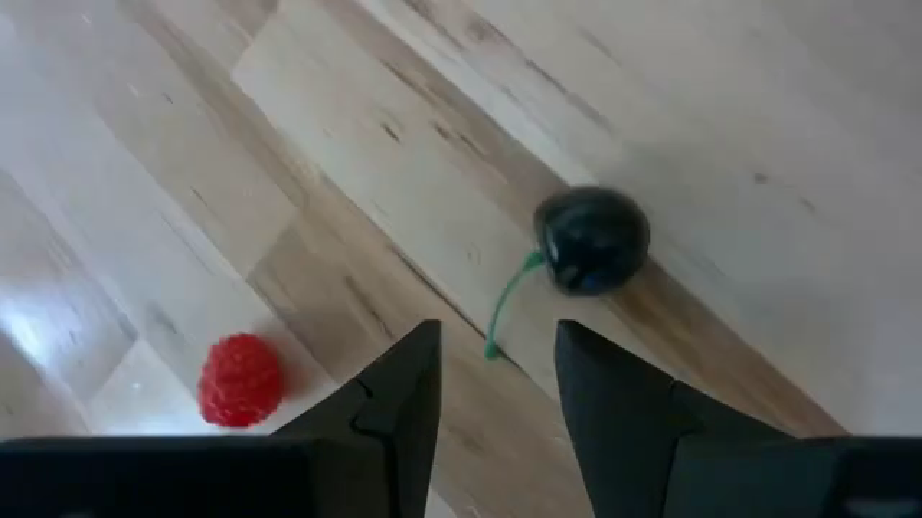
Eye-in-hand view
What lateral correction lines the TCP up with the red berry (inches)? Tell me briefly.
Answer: Should be 2.9 inches left.
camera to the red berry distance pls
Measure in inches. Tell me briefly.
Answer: Looks like 5.2 inches.
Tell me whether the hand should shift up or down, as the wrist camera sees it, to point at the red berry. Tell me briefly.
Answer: Down in the wrist-cam view.
